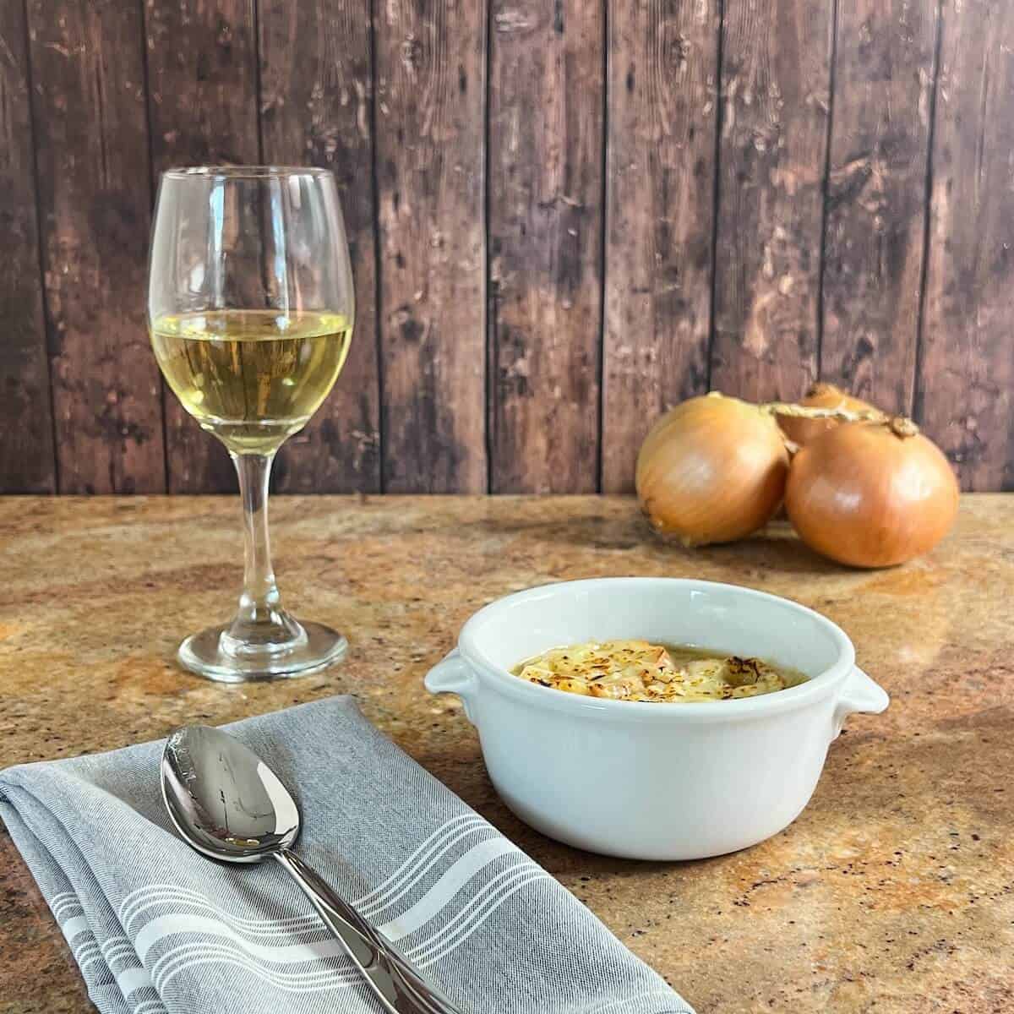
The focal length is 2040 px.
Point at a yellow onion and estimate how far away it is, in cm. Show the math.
Pixel: (872, 493)
Endpoints: (785, 496), (957, 492)
Apparent size = √((957 − 785)² + (496 − 492)²) = 172 px
Physical size ≈ 8.3 cm
Depth = focal length × physical size / apparent size = 2040 × 8.3 / 172 = 98.4 cm
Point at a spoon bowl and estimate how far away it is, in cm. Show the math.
Pixel: (225, 797)
Endpoints: (168, 738), (279, 850)
Apparent size = √((279 − 168)² + (850 − 738)²) = 158 px
Physical size ≈ 5.2 cm
Depth = focal length × physical size / apparent size = 2040 × 5.2 / 158 = 67.1 cm
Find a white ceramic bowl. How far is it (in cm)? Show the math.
Pixel: (653, 744)
Endpoints: (426, 686), (880, 711)
Apparent size = √((880 − 426)² + (711 − 686)²) = 455 px
Physical size ≈ 14.8 cm
Depth = focal length × physical size / apparent size = 2040 × 14.8 / 455 = 66.4 cm
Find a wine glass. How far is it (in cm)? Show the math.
Pixel: (249, 364)
Endpoints: (245, 166), (262, 676)
Apparent size = √((262 − 245)² + (676 − 166)²) = 510 px
Physical size ≈ 20.0 cm
Depth = focal length × physical size / apparent size = 2040 × 20.0 / 510 = 80.0 cm
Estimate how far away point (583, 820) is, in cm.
66.4
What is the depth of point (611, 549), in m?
1.03
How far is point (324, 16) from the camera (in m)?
1.08
